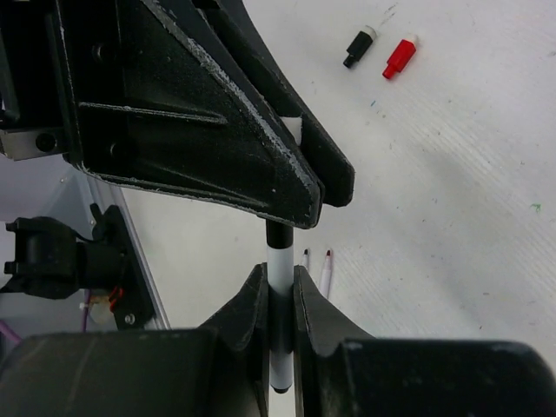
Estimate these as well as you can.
### Estimate how far the spot at x=98, y=289 lies from the spot at x=506, y=242 in the physical scene.
Approx. 49.9 centimeters

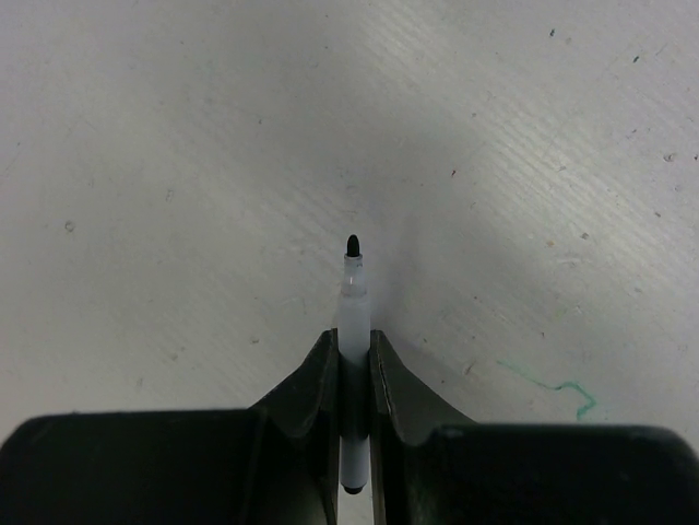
### Estimate how far the spot at x=209, y=360 lies from the spot at x=643, y=236 in the physical scene.
Approx. 15.6 centimeters

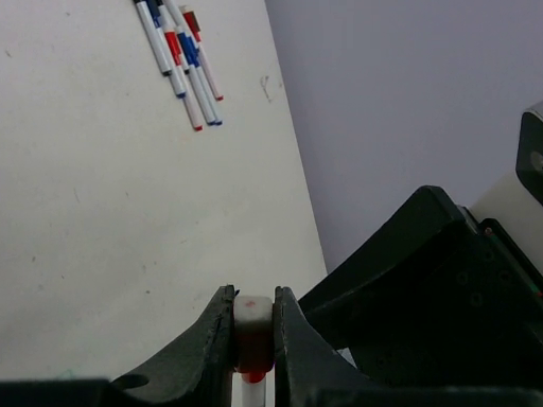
### Estimate how far the spot at x=170, y=234 lies from the spot at x=348, y=88 in the physical scene.
Approx. 49.2 centimeters

